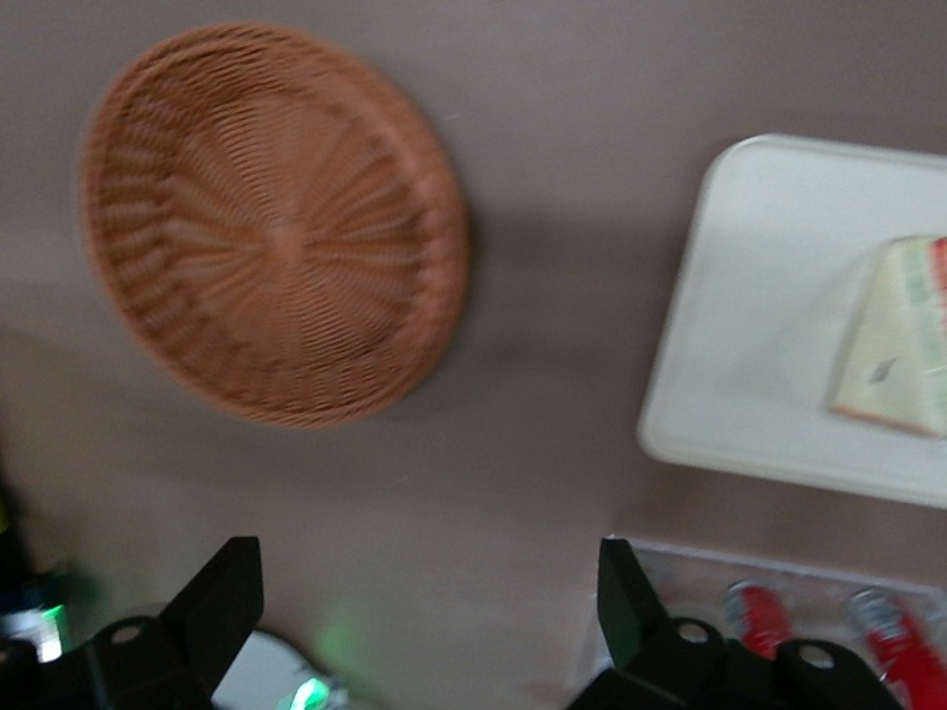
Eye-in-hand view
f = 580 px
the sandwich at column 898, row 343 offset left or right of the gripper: 34.0 cm right
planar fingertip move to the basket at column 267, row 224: 15.3 cm left and 11.2 cm up
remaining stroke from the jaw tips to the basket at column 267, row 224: 31.4 cm
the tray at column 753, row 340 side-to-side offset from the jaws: 23.3 cm right
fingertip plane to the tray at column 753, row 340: 29.7 cm
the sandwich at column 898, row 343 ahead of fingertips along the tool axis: 28.3 cm
